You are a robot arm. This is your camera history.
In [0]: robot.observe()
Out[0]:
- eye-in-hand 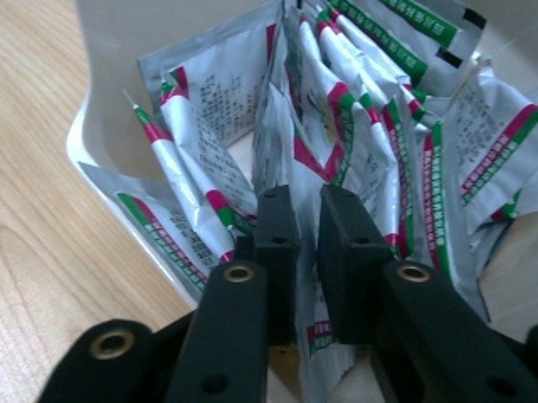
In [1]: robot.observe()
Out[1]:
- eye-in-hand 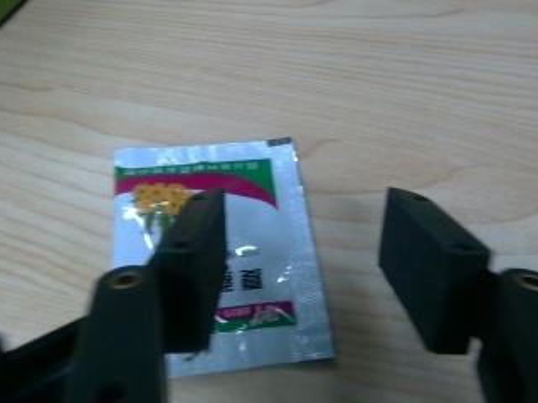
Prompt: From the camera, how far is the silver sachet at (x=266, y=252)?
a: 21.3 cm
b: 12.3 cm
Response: b

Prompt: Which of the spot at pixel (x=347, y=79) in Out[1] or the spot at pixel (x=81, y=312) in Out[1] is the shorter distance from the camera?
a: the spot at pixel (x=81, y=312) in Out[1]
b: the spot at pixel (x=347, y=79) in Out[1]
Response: a

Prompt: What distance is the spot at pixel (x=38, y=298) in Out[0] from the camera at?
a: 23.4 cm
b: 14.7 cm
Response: b

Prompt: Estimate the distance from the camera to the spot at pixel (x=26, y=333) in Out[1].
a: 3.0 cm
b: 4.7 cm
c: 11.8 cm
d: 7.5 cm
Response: c

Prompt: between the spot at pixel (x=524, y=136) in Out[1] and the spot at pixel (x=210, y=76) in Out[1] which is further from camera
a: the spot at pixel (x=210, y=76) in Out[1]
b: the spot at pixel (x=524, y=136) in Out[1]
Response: a

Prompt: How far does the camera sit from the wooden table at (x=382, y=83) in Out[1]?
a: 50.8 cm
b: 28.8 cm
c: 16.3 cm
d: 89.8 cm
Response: c

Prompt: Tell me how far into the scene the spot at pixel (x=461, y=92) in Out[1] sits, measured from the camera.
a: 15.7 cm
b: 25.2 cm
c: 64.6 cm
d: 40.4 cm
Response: a

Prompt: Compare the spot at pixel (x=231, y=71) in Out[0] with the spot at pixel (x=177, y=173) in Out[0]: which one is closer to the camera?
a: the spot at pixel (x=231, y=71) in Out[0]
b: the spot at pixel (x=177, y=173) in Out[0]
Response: b

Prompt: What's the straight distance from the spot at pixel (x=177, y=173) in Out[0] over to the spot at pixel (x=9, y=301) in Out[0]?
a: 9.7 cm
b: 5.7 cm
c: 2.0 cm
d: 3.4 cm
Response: a

